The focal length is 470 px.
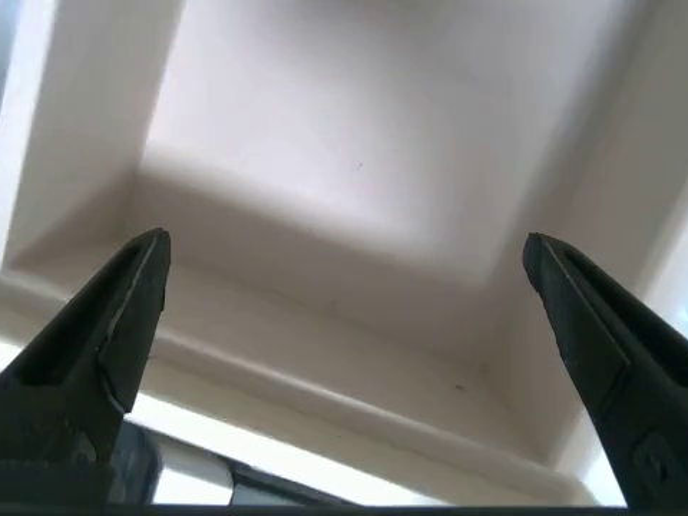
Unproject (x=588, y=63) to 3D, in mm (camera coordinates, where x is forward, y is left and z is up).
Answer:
(330, -167, 133)

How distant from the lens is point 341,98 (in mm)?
342

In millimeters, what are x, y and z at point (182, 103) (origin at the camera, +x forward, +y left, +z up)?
(349, 122, 117)

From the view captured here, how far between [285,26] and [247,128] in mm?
77

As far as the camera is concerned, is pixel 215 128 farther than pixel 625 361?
Yes

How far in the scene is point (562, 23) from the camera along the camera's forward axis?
32.3 centimetres

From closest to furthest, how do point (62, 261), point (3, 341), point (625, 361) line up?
point (625, 361), point (3, 341), point (62, 261)

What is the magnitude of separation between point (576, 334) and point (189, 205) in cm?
32.1

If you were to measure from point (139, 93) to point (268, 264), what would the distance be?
156 millimetres

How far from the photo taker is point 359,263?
0.373 meters

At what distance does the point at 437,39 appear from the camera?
328 millimetres

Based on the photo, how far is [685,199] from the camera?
0.737 ft

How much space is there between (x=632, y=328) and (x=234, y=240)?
0.316 meters

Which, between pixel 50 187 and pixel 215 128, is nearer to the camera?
pixel 50 187

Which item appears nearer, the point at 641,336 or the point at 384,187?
the point at 641,336

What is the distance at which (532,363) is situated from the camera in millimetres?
309

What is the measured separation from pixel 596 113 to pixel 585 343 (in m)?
0.285

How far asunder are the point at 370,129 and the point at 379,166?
1.10 inches

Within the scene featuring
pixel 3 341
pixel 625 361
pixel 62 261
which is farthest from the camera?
pixel 62 261

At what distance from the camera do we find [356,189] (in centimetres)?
36.1

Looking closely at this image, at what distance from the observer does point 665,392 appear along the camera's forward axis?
7.8cm

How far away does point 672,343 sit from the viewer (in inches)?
3.41

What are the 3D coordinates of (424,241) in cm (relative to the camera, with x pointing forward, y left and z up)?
(36.5, -6.1, 1.3)
